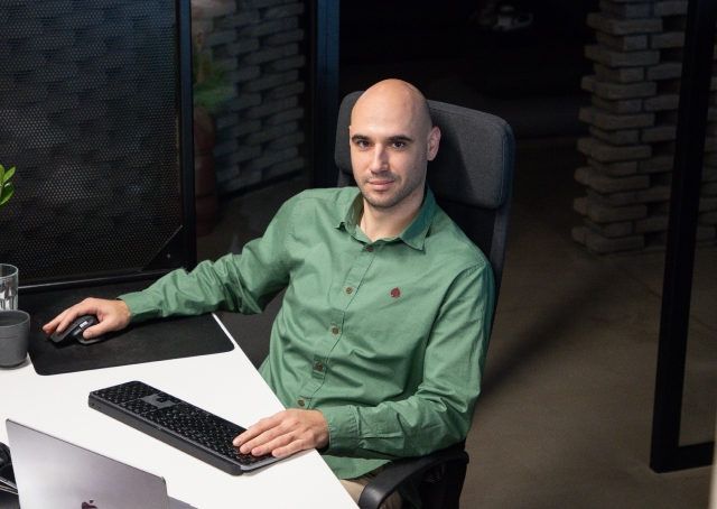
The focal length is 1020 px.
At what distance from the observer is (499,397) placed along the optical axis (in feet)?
11.5

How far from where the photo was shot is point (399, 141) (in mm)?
2072

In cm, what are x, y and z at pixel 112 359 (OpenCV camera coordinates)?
(-49, 21, 204)

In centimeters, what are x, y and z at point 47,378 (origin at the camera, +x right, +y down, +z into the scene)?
(-59, 24, 195)

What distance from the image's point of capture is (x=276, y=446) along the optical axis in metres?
1.67

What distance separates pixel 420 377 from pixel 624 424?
1510 millimetres

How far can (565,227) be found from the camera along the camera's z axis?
16.6ft

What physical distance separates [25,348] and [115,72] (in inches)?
28.8

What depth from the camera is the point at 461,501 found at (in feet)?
9.52

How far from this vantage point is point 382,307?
80.7 inches

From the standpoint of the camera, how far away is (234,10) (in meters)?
2.88

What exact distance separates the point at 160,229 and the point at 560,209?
10.5 ft

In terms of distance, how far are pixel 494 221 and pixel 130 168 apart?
3.03 ft

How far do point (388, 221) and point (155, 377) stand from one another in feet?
1.88

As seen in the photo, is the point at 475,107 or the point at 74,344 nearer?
the point at 74,344

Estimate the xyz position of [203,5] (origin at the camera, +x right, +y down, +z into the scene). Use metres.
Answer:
(-0.43, -0.69, 2.83)

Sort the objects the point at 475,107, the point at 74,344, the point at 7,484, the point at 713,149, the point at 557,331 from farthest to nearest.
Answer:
1. the point at 475,107
2. the point at 557,331
3. the point at 713,149
4. the point at 74,344
5. the point at 7,484

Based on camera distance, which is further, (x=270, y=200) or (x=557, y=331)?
(x=557, y=331)

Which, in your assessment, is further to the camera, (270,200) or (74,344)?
(270,200)

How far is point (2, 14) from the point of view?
2.26 m

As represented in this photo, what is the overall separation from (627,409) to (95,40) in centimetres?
210

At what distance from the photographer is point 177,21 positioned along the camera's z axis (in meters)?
2.38

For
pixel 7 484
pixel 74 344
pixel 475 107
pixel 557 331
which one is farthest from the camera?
pixel 475 107
